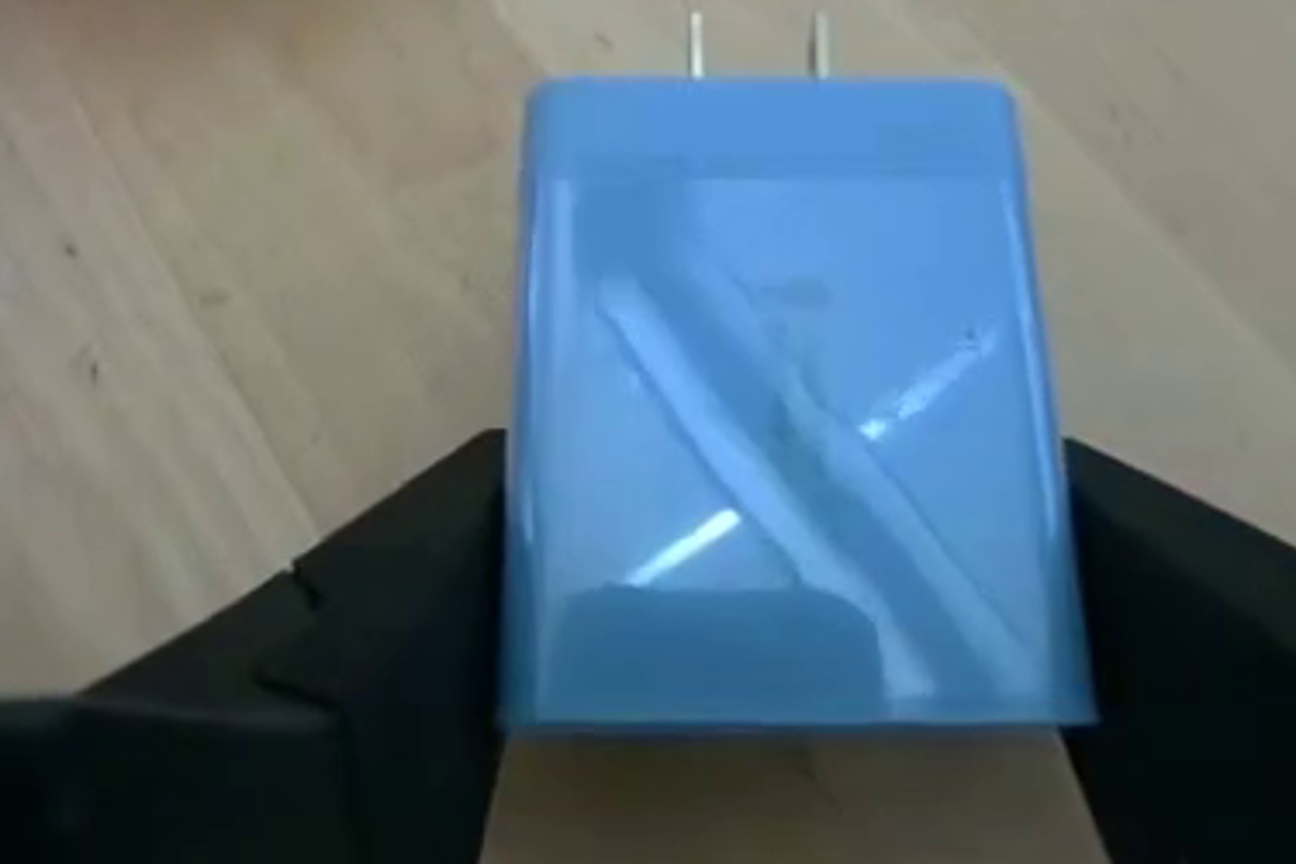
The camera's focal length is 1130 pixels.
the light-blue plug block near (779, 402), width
42 mm
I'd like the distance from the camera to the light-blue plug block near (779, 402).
88 mm
